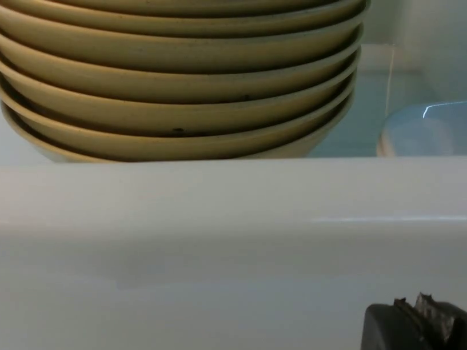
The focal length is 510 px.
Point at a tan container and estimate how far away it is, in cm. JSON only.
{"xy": [148, 53], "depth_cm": 21.7}
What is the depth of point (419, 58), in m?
0.516
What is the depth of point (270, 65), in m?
0.231
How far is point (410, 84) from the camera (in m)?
0.499
